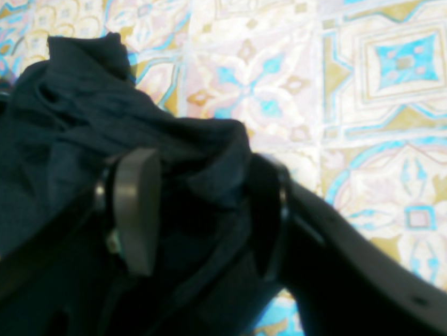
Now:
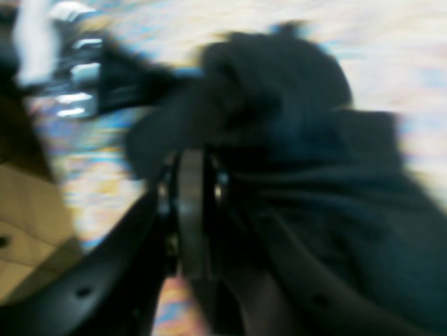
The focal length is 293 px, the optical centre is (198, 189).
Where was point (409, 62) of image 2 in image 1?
[210, 62]
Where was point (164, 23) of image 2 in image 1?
[15, 40]
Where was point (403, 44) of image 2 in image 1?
[206, 46]
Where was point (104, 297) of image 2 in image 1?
on the gripper
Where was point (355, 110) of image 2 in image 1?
[165, 112]
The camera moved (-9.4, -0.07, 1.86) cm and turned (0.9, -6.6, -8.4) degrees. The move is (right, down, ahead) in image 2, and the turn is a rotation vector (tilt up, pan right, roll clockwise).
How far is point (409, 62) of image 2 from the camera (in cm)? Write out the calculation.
Match in image 1: (210, 62)
Lens distortion: small
With the camera's turn undone = (210, 62) rotated by (-0.9, 6.6, 8.4) degrees = (262, 71)
Disparity in x = 262 - 409 = -147 px
Pixels from centre = 262 - 198 = 64 px
Depth = (focal length * move right - pixels from centre * move ahead) / disparity = (293 * (-9.4) - 64 * 1.86) / (-147) = (-2754.2 - 119.04) / (-147) = -2873.24 / (-147) = 19.5 cm
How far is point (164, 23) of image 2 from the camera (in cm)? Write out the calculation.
Match in image 1: (15, 40)
Lens distortion: small
With the camera's turn undone = (15, 40) rotated by (-0.9, 6.6, 8.4) degrees = (81, 33)
Disparity in x = 81 - 164 = -83 px
Pixels from centre = 81 - 198 = -117 px
Depth = (focal length * move right - pixels from centre * move ahead) / disparity = (293 * (-9.4) - (-117) * 1.86) / (-83) = (-2754.2 - (-217.62)) / (-83) = -2536.58 / (-83) = 30.6 cm
